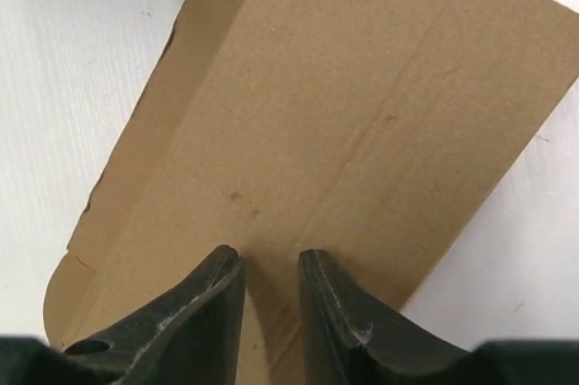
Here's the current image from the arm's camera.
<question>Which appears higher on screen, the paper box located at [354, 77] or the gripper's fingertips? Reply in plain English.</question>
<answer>The paper box located at [354, 77] is higher in the picture.</answer>
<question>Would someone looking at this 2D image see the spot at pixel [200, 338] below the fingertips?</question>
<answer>Yes.</answer>
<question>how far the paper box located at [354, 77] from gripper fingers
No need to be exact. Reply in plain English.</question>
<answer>The gap from the gripper tips to the paper box located at [354, 77] is around 6 cm.</answer>
